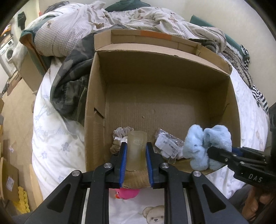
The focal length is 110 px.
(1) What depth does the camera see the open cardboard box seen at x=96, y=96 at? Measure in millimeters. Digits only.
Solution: 149
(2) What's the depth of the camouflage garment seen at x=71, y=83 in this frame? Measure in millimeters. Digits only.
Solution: 198
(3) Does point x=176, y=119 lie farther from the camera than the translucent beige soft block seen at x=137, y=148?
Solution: Yes.
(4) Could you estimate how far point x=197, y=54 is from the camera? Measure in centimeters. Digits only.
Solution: 27.4
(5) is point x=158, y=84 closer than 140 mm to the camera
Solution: No.
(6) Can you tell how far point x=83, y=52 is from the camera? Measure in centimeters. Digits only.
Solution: 22.7
